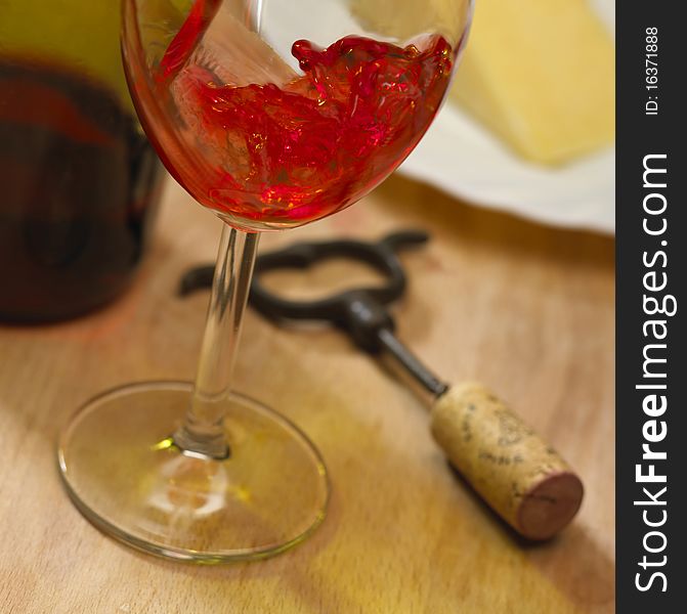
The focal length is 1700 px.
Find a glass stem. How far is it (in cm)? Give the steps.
Pixel: (219, 346)
Edges: (201, 454), (242, 231)
Size in pixels = sqrt((242 - 201)^2 + (454 - 231)^2) = 227 px
Real size ≈ 5.3 cm
Distance = focal length * real size / size in pixels = 1700 * 5.3 / 227 = 39.7 cm
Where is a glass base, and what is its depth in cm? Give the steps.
Pixel: (187, 482)
Edges: (60, 449), (325, 505)
Size in pixels = sqrt((325 - 60)^2 + (505 - 449)^2) = 271 px
Real size ≈ 6.5 cm
Distance = focal length * real size / size in pixels = 1700 * 6.5 / 271 = 40.8 cm
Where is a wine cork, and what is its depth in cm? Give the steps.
Pixel: (507, 461)
Edges: (441, 395), (566, 524)
Size in pixels = sqrt((566 - 441)^2 + (524 - 395)^2) = 180 px
Real size ≈ 4.3 cm
Distance = focal length * real size / size in pixels = 1700 * 4.3 / 180 = 40.6 cm
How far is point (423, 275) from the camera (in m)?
0.53
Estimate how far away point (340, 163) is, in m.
0.35
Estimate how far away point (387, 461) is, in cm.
43.6
